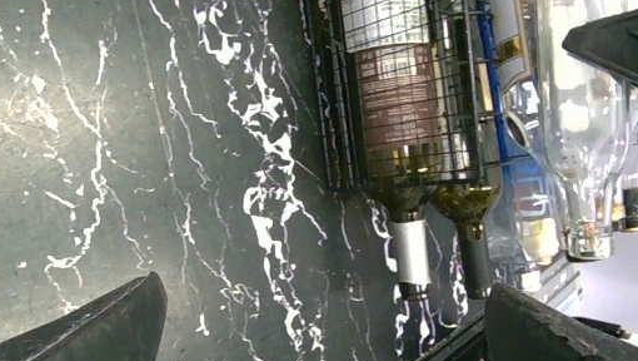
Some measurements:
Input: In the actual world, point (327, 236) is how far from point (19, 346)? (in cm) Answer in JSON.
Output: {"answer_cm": 38}
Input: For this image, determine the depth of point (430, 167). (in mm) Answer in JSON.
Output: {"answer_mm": 438}
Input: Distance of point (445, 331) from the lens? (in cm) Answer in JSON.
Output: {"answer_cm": 58}
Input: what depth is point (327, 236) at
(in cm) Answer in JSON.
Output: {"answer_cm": 46}
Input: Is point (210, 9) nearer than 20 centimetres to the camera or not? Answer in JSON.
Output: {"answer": false}
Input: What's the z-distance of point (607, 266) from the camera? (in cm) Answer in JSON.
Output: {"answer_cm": 80}
